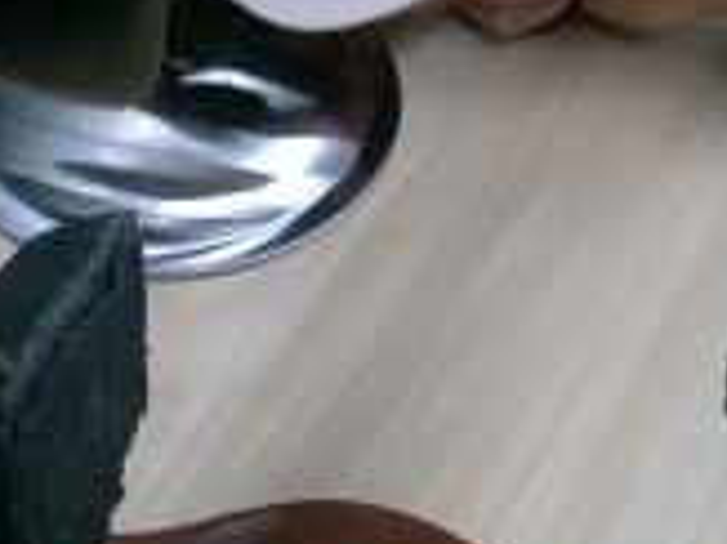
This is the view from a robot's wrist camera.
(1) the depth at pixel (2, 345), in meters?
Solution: 0.07 m
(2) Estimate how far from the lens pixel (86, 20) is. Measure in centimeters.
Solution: 19 cm
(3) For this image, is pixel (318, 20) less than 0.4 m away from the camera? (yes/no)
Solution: yes
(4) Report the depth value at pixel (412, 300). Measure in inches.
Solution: 11 in
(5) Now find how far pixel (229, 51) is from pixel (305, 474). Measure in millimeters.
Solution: 145 mm
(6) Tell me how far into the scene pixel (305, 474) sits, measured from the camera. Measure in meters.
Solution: 0.25 m
